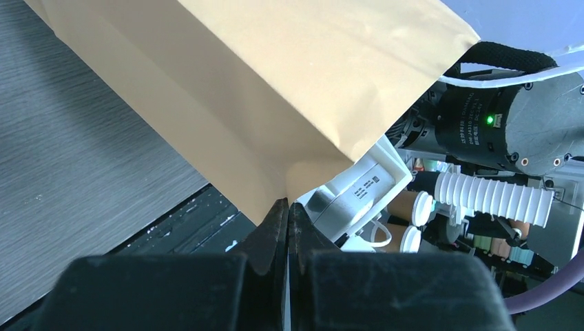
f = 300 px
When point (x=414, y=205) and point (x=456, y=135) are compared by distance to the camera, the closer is point (x=456, y=135).
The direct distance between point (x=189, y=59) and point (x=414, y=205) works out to 72.0 cm.
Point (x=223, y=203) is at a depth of 40.5 cm.
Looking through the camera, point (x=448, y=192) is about 79.3 cm away.
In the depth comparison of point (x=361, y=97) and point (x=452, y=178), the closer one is point (x=361, y=97).
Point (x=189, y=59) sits 12.6 cm from the camera.
